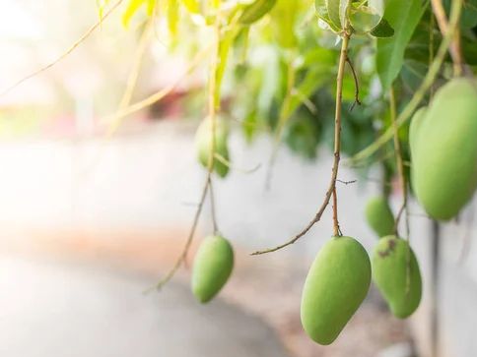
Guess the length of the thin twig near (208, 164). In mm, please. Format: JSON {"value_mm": 322}
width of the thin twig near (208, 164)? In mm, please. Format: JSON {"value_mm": 4}
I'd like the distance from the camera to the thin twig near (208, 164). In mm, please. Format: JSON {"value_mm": 1069}
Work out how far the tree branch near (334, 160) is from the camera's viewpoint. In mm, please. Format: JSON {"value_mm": 791}
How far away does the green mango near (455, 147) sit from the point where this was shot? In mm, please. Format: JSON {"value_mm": 667}
